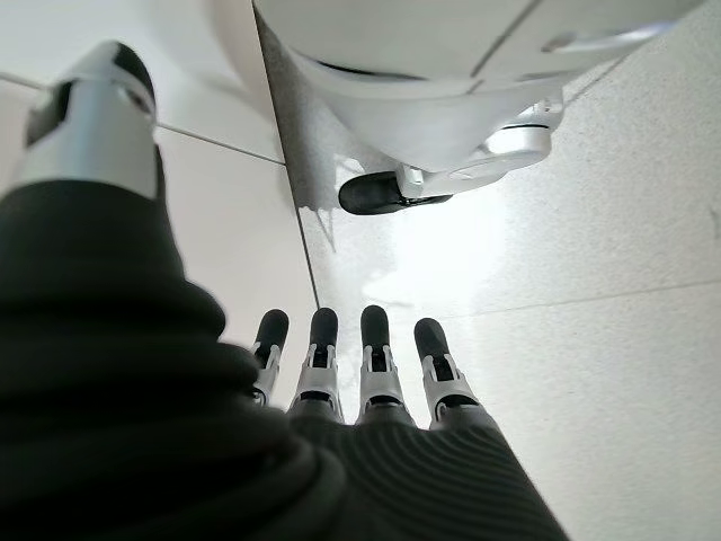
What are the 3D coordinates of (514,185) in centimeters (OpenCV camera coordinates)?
(29.5, -10.7, 59.6)

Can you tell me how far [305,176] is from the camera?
621mm

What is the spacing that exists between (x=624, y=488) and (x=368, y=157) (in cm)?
73.5

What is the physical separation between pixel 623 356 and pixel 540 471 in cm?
25.2

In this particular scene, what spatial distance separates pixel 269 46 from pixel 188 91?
13.47 inches

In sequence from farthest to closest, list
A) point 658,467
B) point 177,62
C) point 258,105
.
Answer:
point 658,467, point 258,105, point 177,62

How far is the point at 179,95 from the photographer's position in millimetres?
273

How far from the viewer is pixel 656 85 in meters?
0.557

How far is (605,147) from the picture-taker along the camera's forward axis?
0.575m

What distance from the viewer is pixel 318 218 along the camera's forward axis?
0.639 m

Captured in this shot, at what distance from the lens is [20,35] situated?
155 mm

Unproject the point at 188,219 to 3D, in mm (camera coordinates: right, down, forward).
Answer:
(-104, -22, 251)

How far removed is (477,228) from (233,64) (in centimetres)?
44.8

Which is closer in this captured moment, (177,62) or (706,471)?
(177,62)

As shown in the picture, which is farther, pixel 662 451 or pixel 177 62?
pixel 662 451

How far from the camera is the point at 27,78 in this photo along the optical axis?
0.156m

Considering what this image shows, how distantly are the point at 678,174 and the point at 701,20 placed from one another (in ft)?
0.747

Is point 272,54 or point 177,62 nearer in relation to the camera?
point 177,62

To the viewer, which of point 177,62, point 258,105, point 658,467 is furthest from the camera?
point 658,467

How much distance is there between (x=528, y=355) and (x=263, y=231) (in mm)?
522

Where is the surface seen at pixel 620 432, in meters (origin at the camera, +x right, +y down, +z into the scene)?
(0.490, 0.315, 0.630)

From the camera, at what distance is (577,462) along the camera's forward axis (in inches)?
25.41

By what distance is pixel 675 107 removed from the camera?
55.7 cm
